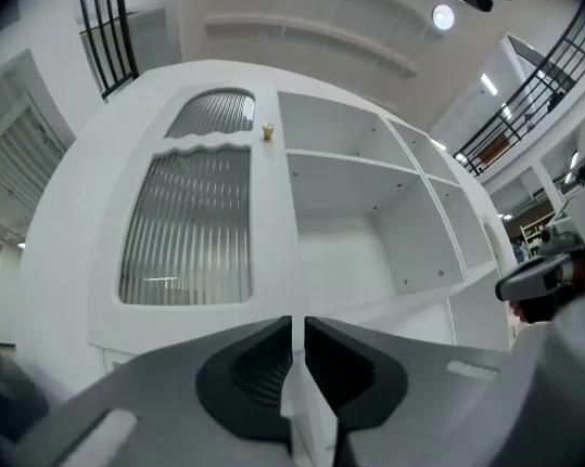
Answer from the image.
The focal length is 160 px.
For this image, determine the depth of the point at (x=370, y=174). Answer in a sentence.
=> The point at (x=370, y=174) sits about 374 mm away.
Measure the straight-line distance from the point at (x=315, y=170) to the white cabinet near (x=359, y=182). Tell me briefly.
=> Estimated: 134 mm.
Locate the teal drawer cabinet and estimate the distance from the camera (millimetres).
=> This image doesn't seem to have a teal drawer cabinet in it.
